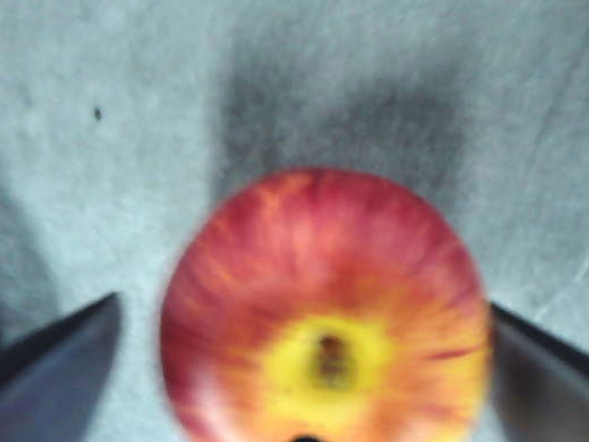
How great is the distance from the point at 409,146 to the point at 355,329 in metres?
0.070

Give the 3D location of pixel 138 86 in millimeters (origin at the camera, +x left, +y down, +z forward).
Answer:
(49, -42, 160)

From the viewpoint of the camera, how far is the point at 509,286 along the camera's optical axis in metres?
0.152

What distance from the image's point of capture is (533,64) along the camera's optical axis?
0.456 feet

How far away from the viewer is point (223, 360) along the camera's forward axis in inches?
3.88

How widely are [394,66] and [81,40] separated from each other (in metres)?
0.097

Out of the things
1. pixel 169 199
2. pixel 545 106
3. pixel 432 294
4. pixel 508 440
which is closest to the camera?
pixel 432 294

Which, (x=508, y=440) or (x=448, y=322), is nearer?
(x=448, y=322)

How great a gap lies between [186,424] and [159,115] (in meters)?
0.095

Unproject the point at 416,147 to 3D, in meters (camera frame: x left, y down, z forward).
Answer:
(-0.035, -0.021, 0.149)

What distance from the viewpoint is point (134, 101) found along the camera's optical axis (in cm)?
16.1

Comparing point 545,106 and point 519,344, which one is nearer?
point 519,344

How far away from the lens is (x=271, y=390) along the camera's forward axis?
0.327 feet

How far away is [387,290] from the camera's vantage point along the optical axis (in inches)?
3.69

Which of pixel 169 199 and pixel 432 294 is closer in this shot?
pixel 432 294

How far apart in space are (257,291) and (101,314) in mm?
41

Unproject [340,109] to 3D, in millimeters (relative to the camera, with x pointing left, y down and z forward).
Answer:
(-14, -33, 150)

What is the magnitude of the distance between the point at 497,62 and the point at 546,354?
0.081 metres

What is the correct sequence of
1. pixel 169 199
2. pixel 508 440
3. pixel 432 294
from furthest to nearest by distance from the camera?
1. pixel 169 199
2. pixel 508 440
3. pixel 432 294

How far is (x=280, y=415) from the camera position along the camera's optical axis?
0.328 feet

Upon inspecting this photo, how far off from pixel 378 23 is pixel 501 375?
97 millimetres

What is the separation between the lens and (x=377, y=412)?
0.323ft

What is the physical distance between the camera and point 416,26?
0.467 ft
